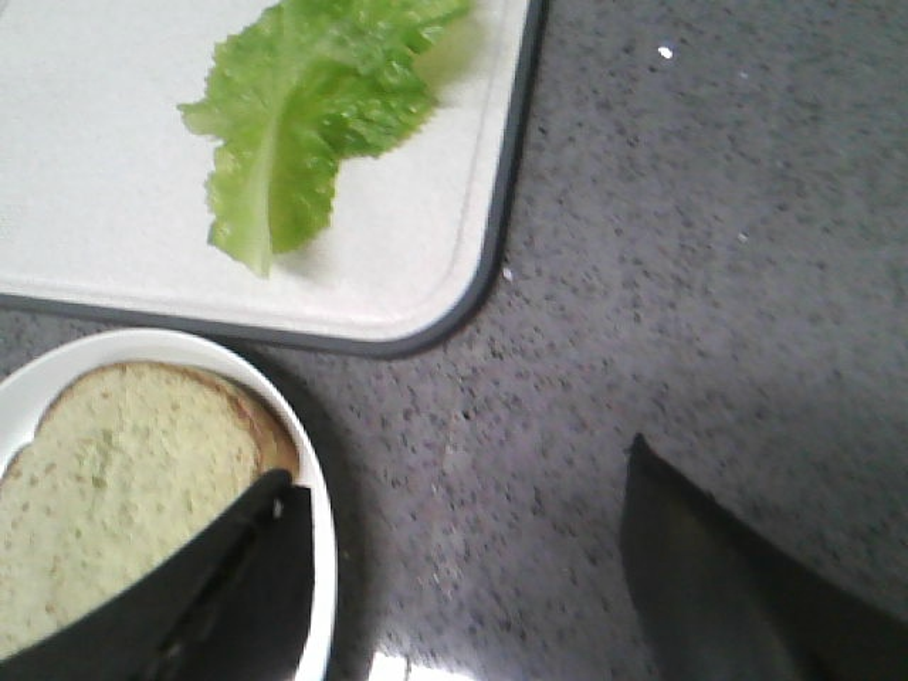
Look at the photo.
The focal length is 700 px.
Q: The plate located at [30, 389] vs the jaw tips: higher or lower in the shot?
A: The plate located at [30, 389] is higher in the shot.
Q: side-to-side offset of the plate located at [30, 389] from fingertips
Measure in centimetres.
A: The left-right offset of the plate located at [30, 389] with respect to the end effector is 16.9 cm left.
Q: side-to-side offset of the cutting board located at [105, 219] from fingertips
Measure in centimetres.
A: The left-right offset of the cutting board located at [105, 219] with respect to the end effector is 16.0 cm left.
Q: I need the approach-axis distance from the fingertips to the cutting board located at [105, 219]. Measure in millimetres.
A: The cutting board located at [105, 219] lies ahead of the gripper tips, along the gripper axis, by 215 mm.
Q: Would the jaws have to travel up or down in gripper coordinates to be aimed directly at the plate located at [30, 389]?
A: In the tool frame, pointing straight at the plate located at [30, 389] requires the gripper to move down.
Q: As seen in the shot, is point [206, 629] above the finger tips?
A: No.
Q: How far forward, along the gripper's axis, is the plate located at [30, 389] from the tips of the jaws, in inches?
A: The axial distance from the jaws to the plate located at [30, 389] is 6.0 in.
